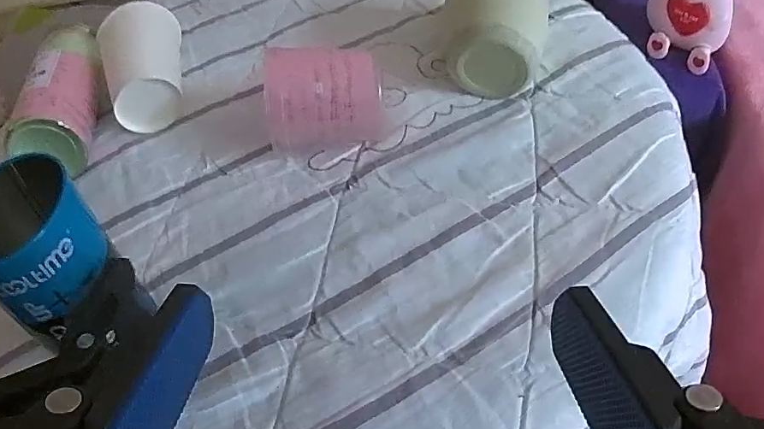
### Let me know the depth of the pink cup at x=320, y=93.
295 mm

### How wide should I open the fingers to get around the pink cup at x=320, y=93?
66 mm

### Quick one: depth of the white cup at x=139, y=39?
351 mm

